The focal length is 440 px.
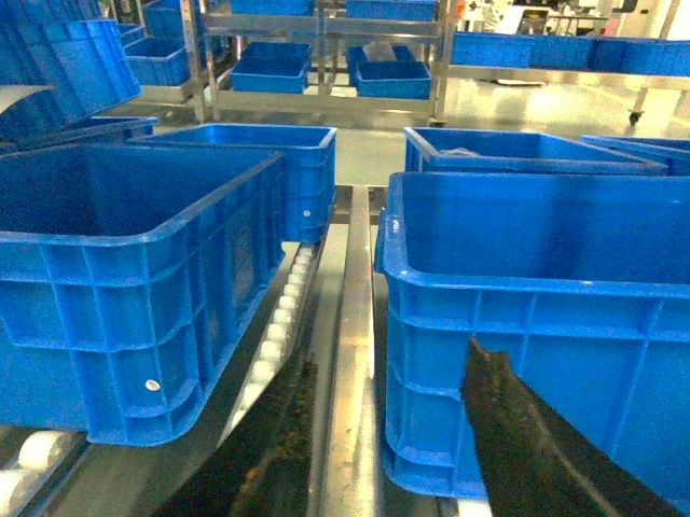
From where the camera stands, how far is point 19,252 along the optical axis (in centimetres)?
26.0

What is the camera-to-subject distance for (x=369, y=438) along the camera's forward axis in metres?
0.31

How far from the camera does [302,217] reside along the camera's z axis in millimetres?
736

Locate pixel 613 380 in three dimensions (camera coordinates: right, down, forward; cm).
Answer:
(15.0, 6.5, 25.0)

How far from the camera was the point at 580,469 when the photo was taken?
0.221ft

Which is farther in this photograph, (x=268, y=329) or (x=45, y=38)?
(x=45, y=38)

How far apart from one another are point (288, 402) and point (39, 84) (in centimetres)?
90.0

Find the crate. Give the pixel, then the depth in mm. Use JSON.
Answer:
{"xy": [540, 324], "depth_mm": 237}

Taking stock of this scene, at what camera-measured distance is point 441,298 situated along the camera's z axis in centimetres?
23.7

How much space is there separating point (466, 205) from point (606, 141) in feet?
1.99

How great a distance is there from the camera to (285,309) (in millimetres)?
552

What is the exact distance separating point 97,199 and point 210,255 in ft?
1.41

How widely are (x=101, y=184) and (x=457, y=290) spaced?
63.8cm

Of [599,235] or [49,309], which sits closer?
[49,309]

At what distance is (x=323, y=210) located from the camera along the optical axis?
0.78m

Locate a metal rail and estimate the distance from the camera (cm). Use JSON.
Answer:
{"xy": [350, 344], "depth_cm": 44.6}

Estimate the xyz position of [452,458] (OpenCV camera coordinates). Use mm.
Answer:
(63, 122, 280)

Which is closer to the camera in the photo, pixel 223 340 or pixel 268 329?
pixel 223 340

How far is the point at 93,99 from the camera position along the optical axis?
854 millimetres
